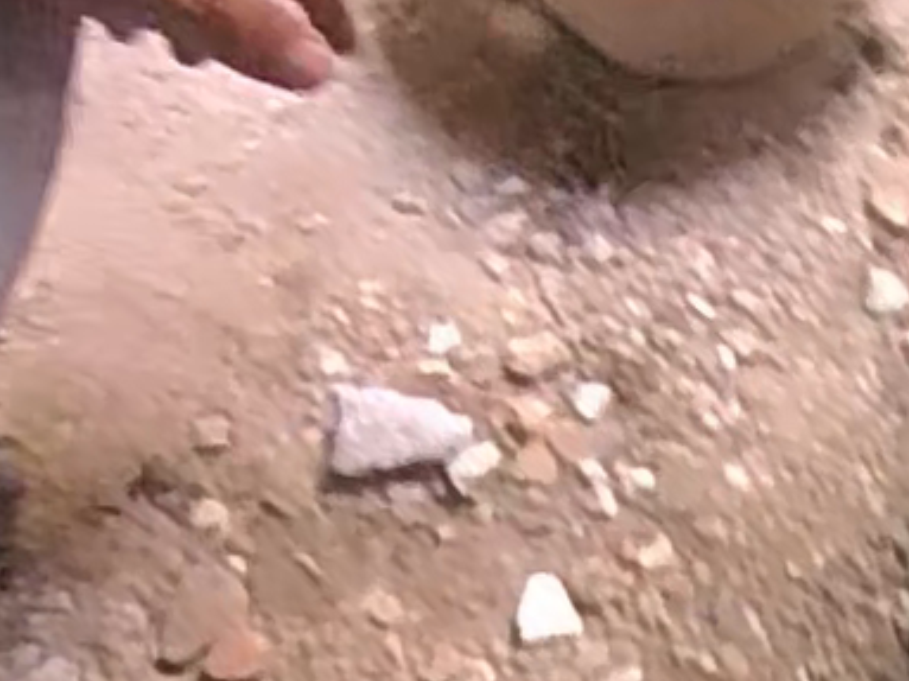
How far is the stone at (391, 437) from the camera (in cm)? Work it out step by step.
Edges: (328, 427), (474, 441)
True span ≈ 6.3 cm
Apparent span = sqrt((474 - 328)^2 + (441 - 427)^2) = 147 px
Focal length ≈ 1580 px
Distance = focal length * true span / apparent span = 1580 * 6.3 / 147 = 67.7 cm
